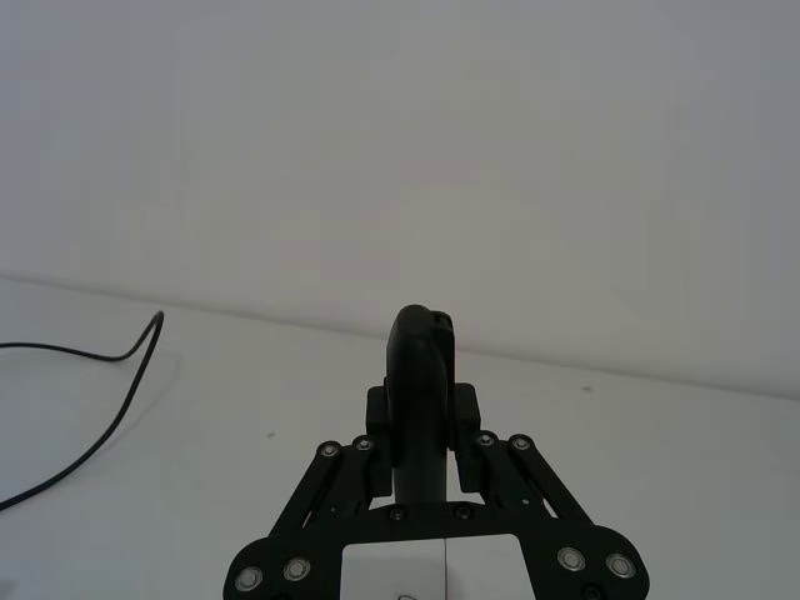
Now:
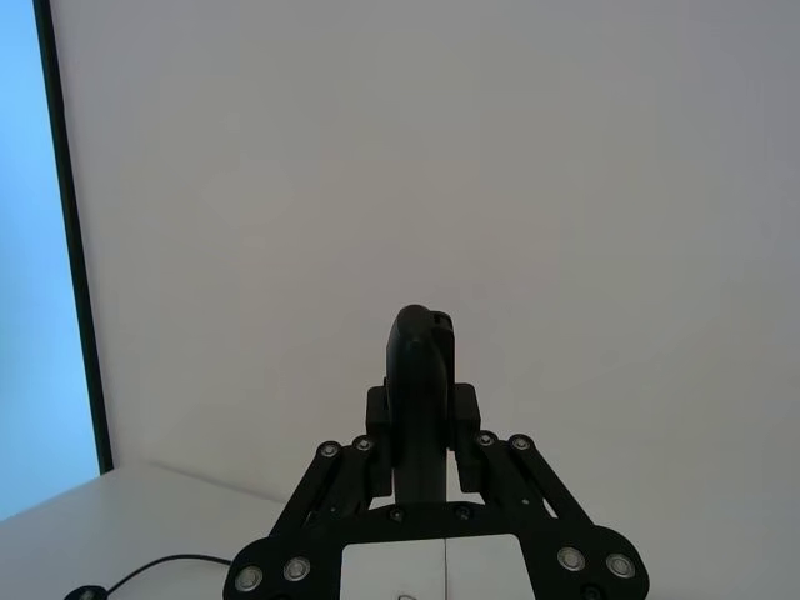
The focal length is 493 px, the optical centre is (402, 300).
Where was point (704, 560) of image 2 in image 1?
[580, 308]
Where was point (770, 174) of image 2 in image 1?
out of view
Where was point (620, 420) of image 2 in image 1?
[514, 166]
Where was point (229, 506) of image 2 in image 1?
[81, 302]
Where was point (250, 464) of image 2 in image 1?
[104, 259]
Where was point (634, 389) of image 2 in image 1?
[531, 128]
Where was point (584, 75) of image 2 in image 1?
out of view
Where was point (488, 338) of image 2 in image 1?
[372, 72]
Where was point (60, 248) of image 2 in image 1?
out of view
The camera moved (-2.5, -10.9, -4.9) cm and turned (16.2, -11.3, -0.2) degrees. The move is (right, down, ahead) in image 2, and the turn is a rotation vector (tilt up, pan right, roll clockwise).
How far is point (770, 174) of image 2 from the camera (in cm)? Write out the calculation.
Same point in image 1: out of view, so can't triangulate
Depth ≈ 37.3 cm
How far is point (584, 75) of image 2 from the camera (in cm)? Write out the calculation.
Same point in image 1: out of view, so can't triangulate
Depth ≈ 41.8 cm
